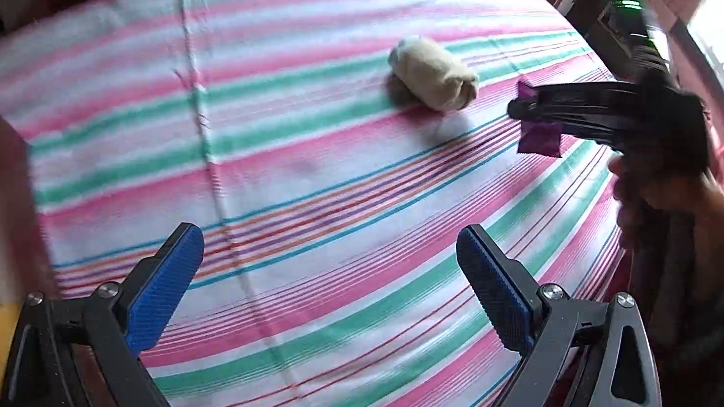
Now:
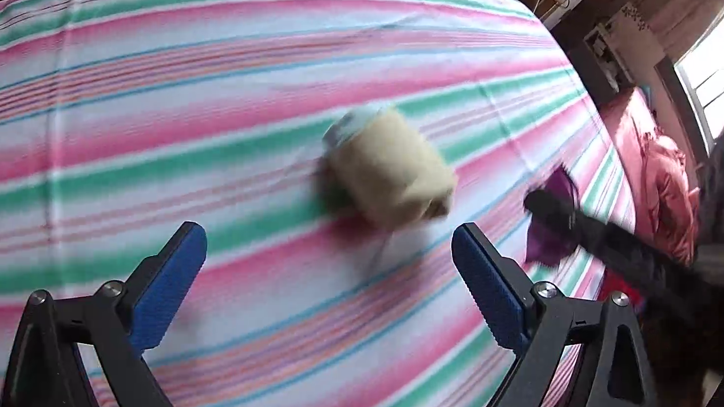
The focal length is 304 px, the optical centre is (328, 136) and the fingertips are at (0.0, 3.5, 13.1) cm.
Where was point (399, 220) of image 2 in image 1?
[444, 97]
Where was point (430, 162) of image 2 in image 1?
[456, 62]
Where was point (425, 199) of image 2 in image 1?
[458, 79]
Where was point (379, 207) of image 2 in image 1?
[429, 89]
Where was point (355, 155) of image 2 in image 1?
[409, 61]
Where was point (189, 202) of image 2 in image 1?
[305, 99]
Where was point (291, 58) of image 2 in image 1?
[353, 23]
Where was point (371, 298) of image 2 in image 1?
[438, 158]
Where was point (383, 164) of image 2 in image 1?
[428, 63]
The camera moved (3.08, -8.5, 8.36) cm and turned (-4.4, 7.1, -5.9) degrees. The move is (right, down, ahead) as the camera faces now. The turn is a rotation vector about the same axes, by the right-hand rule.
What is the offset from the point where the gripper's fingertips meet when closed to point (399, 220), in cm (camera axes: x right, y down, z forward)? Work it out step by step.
In image 1: (444, 97)
Lens distortion: small
With the camera's turn undone = (444, 97) rotated by (4.4, -7.1, 5.9) degrees = (408, 85)
Parallax in y = 85 - 220 = -135 px
Pixels from centre = 85 - 136 = -51 px
Depth = (focal length * move down - pixels from centre * move ahead) / parallax = (304 * (-8.5) - (-51) * 8.36) / (-135) = (-2584 - (-426.36)) / (-135) = -2157.64 / (-135) = 16.0 cm
Right of the camera ~ 3.9 cm
Down from the camera ~ 4.6 cm
From the fingertips = (right, down, depth) - fingertips = (3.9, 4.6, 16.0) - (0.0, 3.5, 13.1) = (3.9, 1.1, 2.9) cm
Between the fingers? no
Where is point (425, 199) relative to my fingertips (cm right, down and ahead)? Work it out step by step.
In image 1: (458, 79)
Lens distortion: small
With the camera's turn undone = (458, 79) rotated by (4.4, -7.1, 5.9) degrees = (423, 69)
Parallax in y = 69 - 199 = -130 px
Pixels from centre = 69 - 136 = -67 px
Depth = (focal length * move down - pixels from centre * move ahead) / parallax = (304 * (-8.5) - (-67) * 8.36) / (-130) = (-2584 - (-560.12)) / (-130) = -2023.88 / (-130) = 15.6 cm
Right of the camera ~ 5.2 cm
Down from the camera ~ 3.4 cm
From the fingertips = (right, down, depth) - fingertips = (5.2, 3.4, 15.6) - (0.0, 3.5, 13.1) = (5.2, -0.1, 2.5) cm
Between the fingers? no
